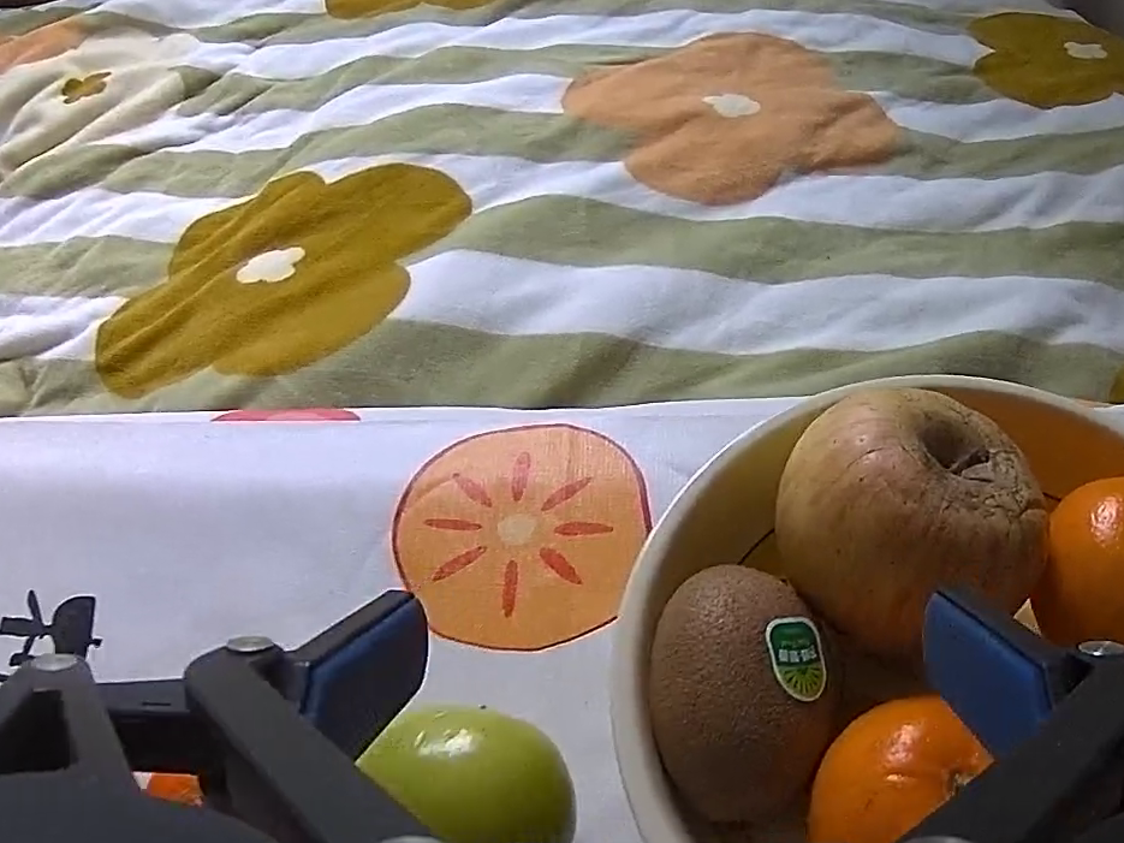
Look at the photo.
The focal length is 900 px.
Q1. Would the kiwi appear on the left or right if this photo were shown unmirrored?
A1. right

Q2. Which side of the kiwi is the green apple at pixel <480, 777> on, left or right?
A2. left

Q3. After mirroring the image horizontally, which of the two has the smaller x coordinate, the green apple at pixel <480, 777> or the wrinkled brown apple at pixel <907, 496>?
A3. the wrinkled brown apple

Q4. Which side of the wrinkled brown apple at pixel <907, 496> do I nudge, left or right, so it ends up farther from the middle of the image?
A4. left

